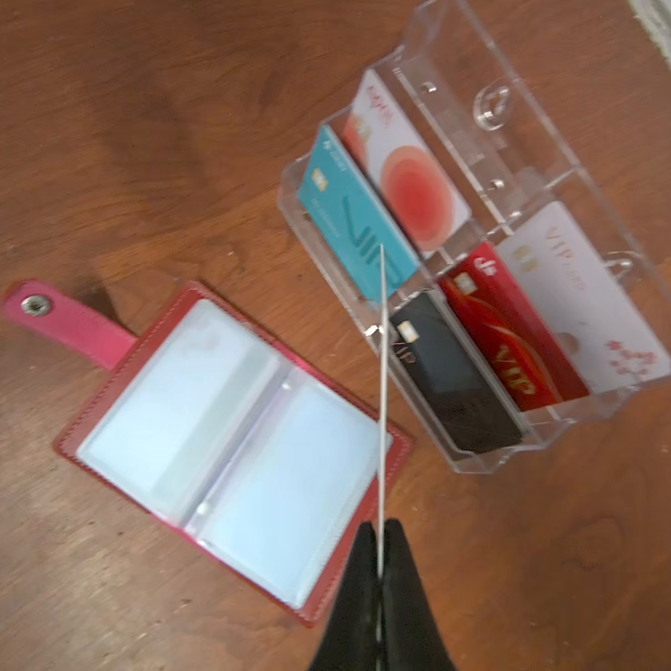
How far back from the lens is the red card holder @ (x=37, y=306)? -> 18.2 centimetres
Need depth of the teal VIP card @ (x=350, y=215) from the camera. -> 21.5 centimetres
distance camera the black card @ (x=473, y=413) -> 20.6 centimetres
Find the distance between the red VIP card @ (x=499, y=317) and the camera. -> 19.8 centimetres
